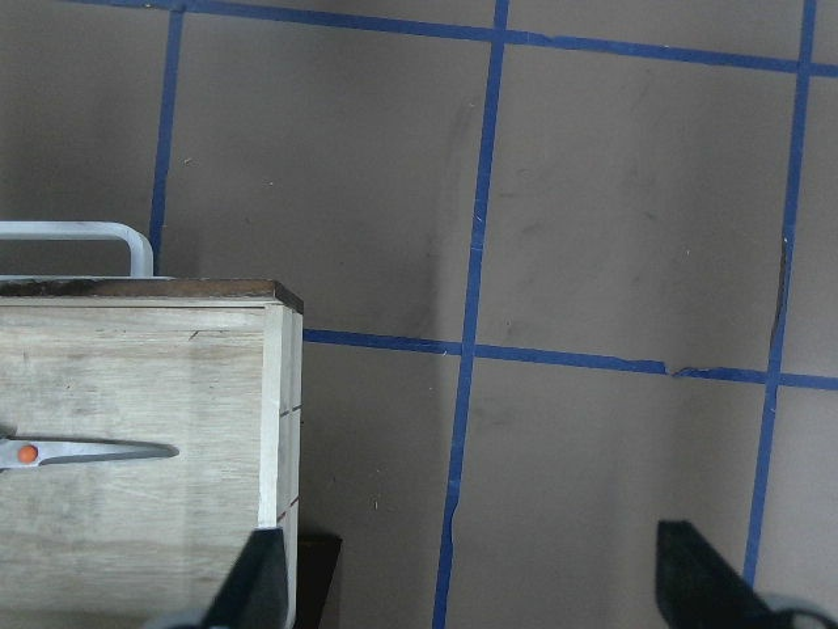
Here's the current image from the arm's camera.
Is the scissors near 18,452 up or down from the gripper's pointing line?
down
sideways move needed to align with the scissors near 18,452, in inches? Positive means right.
-9.4
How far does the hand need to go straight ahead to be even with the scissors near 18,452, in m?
0.174
